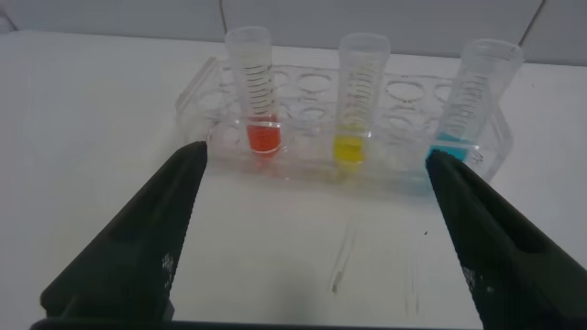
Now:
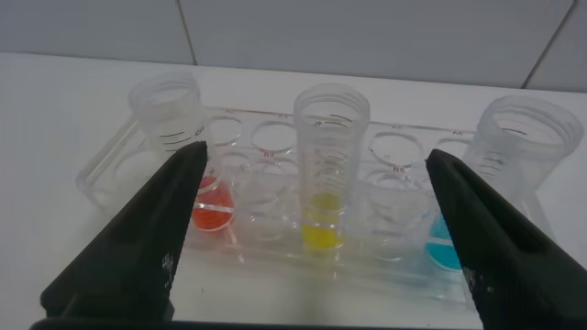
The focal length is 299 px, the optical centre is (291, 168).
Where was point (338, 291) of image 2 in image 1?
[361, 200]
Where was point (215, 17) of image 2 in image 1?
out of view
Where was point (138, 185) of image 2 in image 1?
[195, 131]
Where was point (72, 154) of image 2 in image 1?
[136, 110]
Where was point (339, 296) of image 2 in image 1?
[362, 204]
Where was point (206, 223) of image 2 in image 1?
[263, 146]
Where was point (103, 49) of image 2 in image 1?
[146, 27]
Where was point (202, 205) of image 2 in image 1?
[262, 130]
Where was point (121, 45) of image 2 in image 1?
[163, 24]
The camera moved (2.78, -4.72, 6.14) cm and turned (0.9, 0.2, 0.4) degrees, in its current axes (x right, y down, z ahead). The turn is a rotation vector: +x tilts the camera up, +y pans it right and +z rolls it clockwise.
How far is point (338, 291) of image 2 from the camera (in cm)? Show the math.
Match in image 1: (361, 200)
Lens distortion: small
Corrected for the turn = (361, 200) rotated by (-0.9, -0.2, -0.4) degrees = (360, 204)
Shift in y = 204 - 291 = -87 px
Pixels from centre = 204 - 168 = 36 px
Depth = (focal length * move down - pixels from centre * move ahead) / shift = (299 * (-4.72) - 36 * 6.14) / (-87) = (-1411.28 - 221.04) / (-87) = -1632.32 / (-87) = 18.8 cm
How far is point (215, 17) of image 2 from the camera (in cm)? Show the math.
Match in image 1: out of view, so can't triangulate
Estimated depth ~ 34.3 cm
